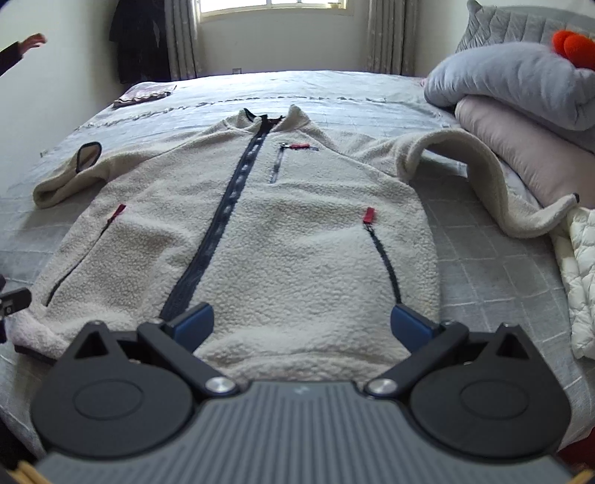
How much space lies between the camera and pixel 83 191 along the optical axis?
450 mm

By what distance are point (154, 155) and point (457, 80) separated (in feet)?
2.834

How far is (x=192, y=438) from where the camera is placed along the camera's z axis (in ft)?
0.126

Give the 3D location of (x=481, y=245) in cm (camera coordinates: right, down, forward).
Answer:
(25.8, 0.8, 33.6)

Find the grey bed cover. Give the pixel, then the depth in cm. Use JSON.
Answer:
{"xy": [484, 268], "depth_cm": 30.4}

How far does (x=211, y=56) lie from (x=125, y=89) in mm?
856

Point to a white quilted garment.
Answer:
(580, 275)

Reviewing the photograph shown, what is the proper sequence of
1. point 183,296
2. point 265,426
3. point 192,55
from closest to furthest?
point 265,426 < point 183,296 < point 192,55

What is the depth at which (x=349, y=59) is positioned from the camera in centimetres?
208.3

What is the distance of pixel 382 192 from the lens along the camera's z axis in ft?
1.317

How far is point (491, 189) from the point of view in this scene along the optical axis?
1.194 ft

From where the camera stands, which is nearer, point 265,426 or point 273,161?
point 265,426

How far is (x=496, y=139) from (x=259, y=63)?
225.4cm

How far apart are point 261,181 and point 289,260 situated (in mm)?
176

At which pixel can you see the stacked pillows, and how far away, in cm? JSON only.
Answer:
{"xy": [520, 123], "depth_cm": 46.2}

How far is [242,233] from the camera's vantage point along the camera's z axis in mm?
339

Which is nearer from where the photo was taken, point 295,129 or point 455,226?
point 455,226

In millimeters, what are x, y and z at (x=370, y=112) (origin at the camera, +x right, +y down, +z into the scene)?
(212, -390, 760)

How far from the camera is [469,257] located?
0.321 metres

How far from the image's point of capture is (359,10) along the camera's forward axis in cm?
177.3
